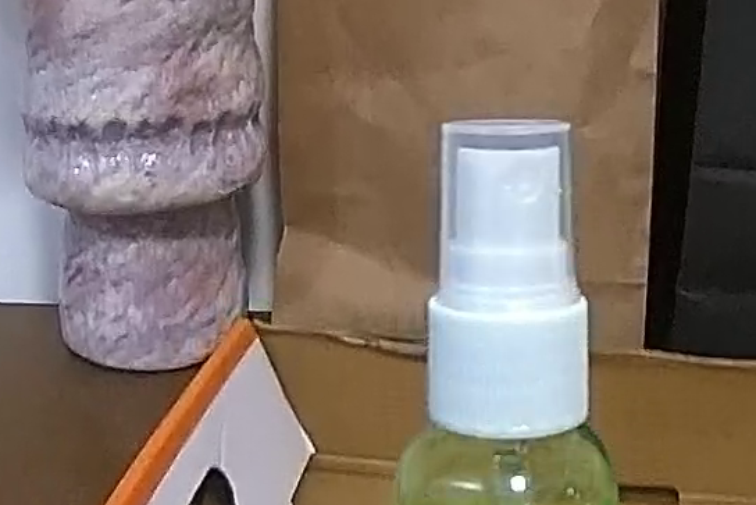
After turning this image 90 degrees to the left, is the white lid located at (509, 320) in the bottom or top half?
Answer: top
Which side of the frame should the arm head for if it wants to touch the white lid: right or left?
Answer: right
